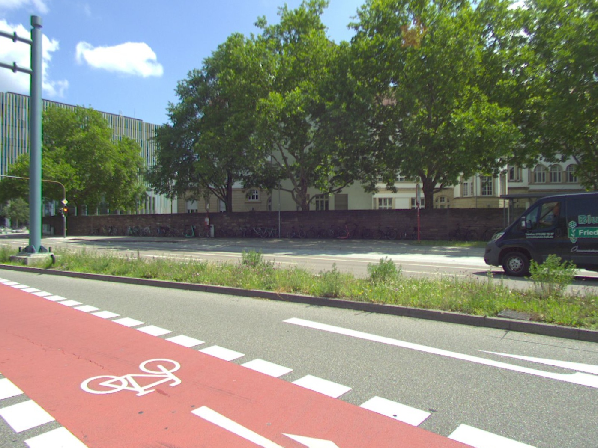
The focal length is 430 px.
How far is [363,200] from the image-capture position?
44.3 meters

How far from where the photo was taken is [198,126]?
1339 inches

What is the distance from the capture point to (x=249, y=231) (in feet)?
119

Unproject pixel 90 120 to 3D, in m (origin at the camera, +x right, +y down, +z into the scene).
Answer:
(-25.94, -12.56, 52.37)

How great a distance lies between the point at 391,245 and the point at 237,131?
43.5ft

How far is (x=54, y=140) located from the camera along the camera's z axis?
55.4m

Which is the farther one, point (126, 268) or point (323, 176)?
point (323, 176)

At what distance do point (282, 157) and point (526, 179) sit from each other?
128 ft

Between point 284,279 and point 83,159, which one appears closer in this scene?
point 284,279

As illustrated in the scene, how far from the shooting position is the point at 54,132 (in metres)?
54.4

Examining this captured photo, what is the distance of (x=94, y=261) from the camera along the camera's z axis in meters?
11.7

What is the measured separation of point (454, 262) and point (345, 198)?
27.6 meters

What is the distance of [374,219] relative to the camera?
31920mm

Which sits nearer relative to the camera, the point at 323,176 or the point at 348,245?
the point at 348,245

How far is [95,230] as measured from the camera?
159 feet

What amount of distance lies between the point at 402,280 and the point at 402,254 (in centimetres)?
1329

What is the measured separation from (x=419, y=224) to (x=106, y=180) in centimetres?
4072

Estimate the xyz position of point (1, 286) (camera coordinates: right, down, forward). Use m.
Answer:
(-6.51, 1.34, 9.31)

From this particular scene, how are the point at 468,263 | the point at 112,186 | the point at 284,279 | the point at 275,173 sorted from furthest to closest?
the point at 112,186, the point at 275,173, the point at 468,263, the point at 284,279

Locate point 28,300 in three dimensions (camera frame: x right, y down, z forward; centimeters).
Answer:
(-490, 134, 771)

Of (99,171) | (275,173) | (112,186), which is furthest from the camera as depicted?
(112,186)

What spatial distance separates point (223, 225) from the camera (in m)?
38.1

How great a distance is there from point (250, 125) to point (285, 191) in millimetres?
6994
